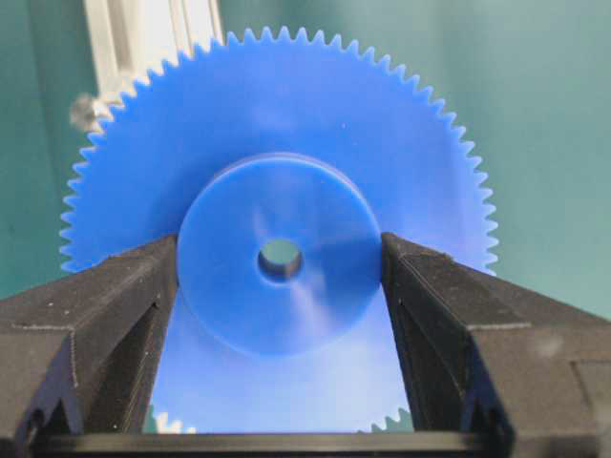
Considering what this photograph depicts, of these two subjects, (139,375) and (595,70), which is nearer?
(139,375)

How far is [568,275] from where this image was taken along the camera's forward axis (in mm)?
273

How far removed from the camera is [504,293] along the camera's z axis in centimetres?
11.0

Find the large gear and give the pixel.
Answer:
(278, 230)

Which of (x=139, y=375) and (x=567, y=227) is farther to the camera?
(x=567, y=227)

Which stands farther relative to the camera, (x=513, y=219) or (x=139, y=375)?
(x=513, y=219)

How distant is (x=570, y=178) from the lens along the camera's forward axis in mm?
279

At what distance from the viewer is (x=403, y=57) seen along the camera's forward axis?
0.299 m

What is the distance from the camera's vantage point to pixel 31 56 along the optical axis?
30.7cm

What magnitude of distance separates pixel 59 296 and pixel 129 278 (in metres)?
0.016

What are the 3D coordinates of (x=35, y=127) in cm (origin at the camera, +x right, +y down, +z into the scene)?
(-12.9, -4.9, 30.3)

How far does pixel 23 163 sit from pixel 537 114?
25.1 cm

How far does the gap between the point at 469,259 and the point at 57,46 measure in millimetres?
241

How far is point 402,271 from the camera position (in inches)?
5.34

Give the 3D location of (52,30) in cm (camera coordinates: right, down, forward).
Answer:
(-12.3, -9.9, 30.7)

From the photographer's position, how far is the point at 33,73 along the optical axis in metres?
0.306

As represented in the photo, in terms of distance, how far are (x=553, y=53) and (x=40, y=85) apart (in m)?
0.253

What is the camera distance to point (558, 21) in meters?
0.292
